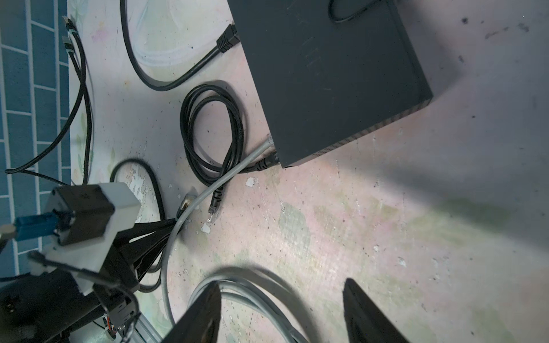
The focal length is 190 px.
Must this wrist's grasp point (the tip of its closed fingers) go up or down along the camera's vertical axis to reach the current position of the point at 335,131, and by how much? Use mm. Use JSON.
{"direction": "up", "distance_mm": 80}

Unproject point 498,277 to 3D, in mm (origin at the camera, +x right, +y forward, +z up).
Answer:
(133, 116, -55)

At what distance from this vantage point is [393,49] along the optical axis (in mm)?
110

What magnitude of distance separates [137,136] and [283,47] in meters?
0.288

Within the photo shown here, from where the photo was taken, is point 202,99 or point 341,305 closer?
point 341,305

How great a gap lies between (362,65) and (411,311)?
0.537 feet

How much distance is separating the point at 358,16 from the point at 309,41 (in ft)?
0.105

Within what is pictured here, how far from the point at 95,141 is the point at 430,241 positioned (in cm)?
56.7

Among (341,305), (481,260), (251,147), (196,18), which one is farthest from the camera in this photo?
(196,18)

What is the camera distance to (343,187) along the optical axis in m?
0.157

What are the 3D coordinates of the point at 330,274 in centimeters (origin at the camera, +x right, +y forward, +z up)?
(4.5, 16.9, -7.7)

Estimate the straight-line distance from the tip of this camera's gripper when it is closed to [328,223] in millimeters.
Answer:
85

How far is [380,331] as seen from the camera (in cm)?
6.3

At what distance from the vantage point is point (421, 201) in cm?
13.2

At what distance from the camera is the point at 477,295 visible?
0.399 ft

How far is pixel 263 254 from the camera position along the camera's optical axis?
0.203 meters

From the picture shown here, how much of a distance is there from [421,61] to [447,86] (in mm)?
22

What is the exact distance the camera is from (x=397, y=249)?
14.2 centimetres

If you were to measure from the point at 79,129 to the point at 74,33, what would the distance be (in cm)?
18.0

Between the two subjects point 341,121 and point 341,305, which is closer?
point 341,121

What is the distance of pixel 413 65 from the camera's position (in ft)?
0.348

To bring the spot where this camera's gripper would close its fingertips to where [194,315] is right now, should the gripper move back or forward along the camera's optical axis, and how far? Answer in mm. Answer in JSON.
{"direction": "back", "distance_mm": 23}

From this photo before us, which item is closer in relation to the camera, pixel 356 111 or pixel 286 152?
pixel 356 111

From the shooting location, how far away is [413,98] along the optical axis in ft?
0.351

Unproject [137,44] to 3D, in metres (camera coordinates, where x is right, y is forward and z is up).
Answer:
(-0.213, 0.290, 0.191)

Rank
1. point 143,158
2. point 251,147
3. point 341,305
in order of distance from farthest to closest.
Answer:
point 143,158 > point 251,147 > point 341,305

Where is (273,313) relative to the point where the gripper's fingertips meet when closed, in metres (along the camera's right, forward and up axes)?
(-0.004, 0.093, -0.072)
